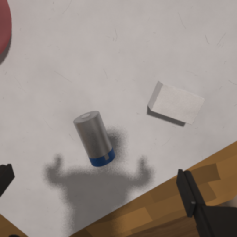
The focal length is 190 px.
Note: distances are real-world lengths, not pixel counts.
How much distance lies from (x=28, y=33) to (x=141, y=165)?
216 millimetres

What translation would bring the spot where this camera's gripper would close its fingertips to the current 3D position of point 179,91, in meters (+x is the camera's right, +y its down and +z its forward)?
(0.081, -0.063, 0.092)

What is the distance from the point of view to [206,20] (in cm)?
20.9

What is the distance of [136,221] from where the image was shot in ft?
1.010

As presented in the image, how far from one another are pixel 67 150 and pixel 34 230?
0.165 meters

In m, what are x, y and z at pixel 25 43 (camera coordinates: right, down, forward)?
(-0.104, -0.085, 0.212)

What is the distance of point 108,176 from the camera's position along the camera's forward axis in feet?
0.907

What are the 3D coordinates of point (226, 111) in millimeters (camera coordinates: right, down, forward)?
(134, -9, 245)

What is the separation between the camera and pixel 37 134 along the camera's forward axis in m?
0.251

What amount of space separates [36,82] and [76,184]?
15.4 centimetres

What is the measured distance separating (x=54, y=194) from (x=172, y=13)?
285 mm

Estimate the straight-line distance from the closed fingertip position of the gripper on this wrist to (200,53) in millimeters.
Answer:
183

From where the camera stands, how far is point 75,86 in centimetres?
23.0

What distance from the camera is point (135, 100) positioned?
23.8cm

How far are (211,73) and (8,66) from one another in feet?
0.782

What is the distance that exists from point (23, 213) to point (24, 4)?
0.293m

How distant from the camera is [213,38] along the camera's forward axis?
215 mm

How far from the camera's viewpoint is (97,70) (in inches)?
8.81

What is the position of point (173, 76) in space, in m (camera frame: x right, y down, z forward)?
(0.065, -0.049, 0.229)

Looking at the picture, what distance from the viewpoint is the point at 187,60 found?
22.3cm
